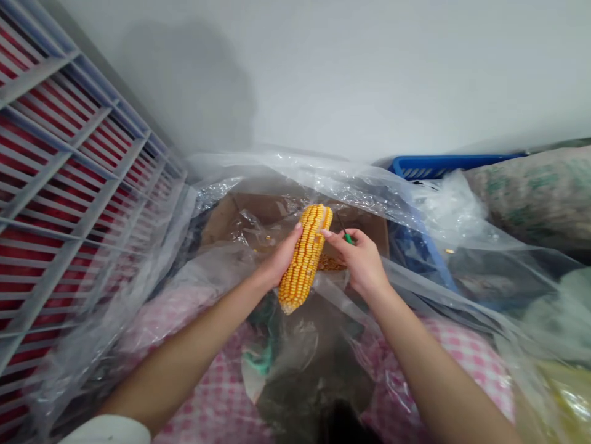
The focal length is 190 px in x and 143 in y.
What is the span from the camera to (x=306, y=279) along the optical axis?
261 millimetres

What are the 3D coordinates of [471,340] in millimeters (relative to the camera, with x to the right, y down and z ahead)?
(210, 187, 229)

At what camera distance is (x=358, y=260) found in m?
0.239

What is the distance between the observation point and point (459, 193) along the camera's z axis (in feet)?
1.385

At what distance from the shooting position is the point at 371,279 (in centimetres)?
22.6

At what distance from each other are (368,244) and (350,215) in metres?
0.286

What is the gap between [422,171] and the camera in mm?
535

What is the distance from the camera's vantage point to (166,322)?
0.249 metres

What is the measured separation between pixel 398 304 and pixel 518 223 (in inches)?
15.11

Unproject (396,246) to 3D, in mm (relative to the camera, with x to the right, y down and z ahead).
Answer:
(211, 67, 401)

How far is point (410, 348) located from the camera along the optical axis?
198 mm

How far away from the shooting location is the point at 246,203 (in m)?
0.580

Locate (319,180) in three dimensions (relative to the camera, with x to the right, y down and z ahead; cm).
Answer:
(4.2, -9.6, 33.4)

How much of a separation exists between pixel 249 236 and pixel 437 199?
0.452 meters

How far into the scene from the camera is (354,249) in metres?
0.251

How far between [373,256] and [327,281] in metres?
0.197
